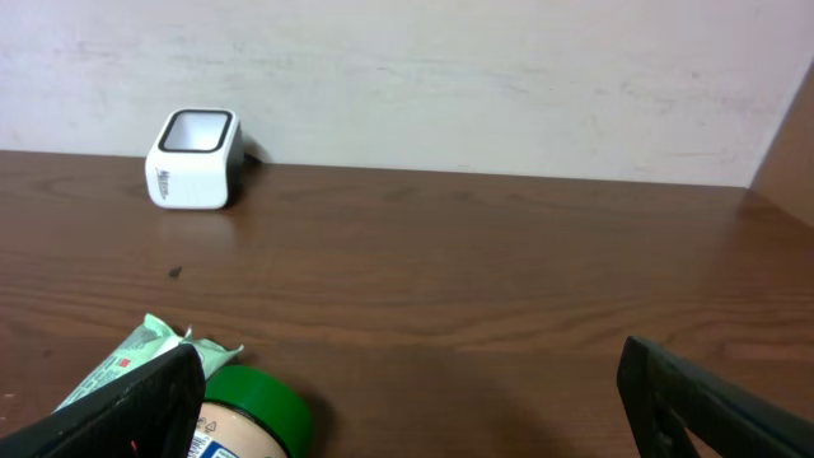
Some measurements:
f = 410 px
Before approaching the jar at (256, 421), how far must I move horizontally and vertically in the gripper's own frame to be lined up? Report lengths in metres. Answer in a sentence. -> Aligning the claw with the jar at (256, 421) in the end effector's frame takes 0.070 metres left and 0.094 metres down.
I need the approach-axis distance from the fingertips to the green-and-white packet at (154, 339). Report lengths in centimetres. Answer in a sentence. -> Along the tool axis, the green-and-white packet at (154, 339) sits beyond the tool tip by 14.9 centimetres.
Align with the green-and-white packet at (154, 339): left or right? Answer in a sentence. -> Horizontally, the green-and-white packet at (154, 339) is offset from the gripper to the left.
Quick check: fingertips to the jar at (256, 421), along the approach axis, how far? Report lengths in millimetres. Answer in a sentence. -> To be level with the jar at (256, 421), the gripper must still advance 67 millimetres.
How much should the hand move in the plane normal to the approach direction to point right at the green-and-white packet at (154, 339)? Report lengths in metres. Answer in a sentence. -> Aligning the claw with the green-and-white packet at (154, 339) in gripper coordinates takes 0.171 metres left and 0.114 metres down.
